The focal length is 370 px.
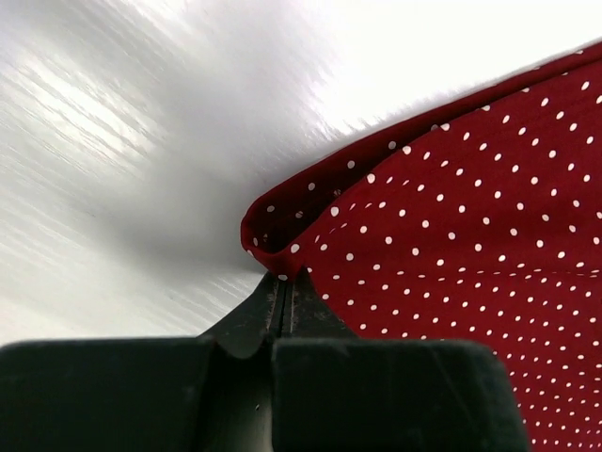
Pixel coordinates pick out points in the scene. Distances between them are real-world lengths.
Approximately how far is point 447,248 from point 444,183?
0.089 ft

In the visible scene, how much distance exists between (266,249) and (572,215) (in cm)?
13.1

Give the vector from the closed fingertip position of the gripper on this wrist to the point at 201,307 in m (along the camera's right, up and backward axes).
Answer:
(-0.036, -0.015, 0.000)

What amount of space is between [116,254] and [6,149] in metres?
0.046

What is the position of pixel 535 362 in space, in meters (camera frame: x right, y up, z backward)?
(0.124, -0.070, -0.194)

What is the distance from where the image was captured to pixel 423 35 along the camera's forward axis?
118 millimetres

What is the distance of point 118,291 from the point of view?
13.9 cm

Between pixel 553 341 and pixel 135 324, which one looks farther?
pixel 553 341

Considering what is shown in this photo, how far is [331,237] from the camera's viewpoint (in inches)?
5.57

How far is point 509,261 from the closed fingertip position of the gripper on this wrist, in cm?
9.6

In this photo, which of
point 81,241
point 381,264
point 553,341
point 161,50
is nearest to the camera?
point 161,50

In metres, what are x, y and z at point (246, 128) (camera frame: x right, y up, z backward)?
(-0.019, 0.034, -0.121)

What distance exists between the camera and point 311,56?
11.4 centimetres

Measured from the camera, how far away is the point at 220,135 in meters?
0.120

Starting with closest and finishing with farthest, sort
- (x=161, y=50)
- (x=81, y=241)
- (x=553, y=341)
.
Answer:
(x=161, y=50)
(x=81, y=241)
(x=553, y=341)

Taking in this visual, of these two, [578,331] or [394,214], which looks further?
[578,331]

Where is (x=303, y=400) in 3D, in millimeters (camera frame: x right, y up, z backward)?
(0, -14, -31)

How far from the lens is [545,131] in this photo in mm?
141

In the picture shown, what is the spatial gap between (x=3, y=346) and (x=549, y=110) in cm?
22.8

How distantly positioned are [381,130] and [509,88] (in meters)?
0.050

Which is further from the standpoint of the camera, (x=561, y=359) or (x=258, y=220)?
(x=561, y=359)

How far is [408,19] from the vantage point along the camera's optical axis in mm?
115

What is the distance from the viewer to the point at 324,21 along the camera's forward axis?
110 mm

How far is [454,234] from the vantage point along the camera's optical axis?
14.8 cm

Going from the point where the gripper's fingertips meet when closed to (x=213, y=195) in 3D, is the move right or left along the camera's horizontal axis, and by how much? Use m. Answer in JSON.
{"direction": "left", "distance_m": 0.026}

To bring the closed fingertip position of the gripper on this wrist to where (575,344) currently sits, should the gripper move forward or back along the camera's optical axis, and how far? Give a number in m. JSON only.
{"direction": "forward", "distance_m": 0.045}

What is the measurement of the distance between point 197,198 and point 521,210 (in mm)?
129
